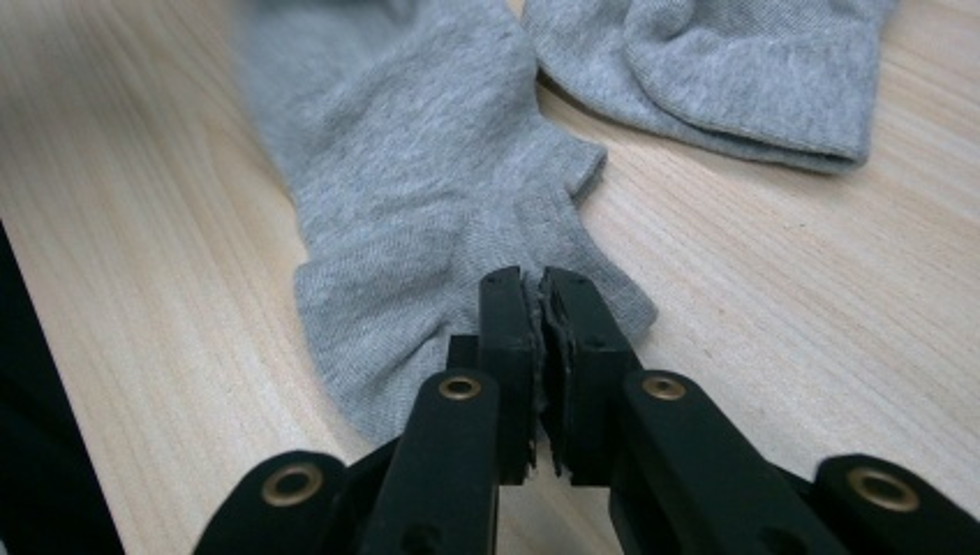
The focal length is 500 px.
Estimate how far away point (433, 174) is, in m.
0.12
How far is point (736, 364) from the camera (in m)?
0.11
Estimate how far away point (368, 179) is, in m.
0.12
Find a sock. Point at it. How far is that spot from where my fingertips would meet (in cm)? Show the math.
Where the fingertips would meet: pixel (528, 315), depth ≈ 11.2 cm
Sock: pixel (437, 179), depth ≈ 12.0 cm
Forward = object depth − fingertip depth = 12.0 − 11.2 = 0.8 cm
Right of the fingertips ≈ -2.1 cm
Down from the fingertips ≈ -3.2 cm
Total distance = √(forward² + right² + down²) = √(0.8² + (-2.1)² + (-3.2)²) = 3.9 cm
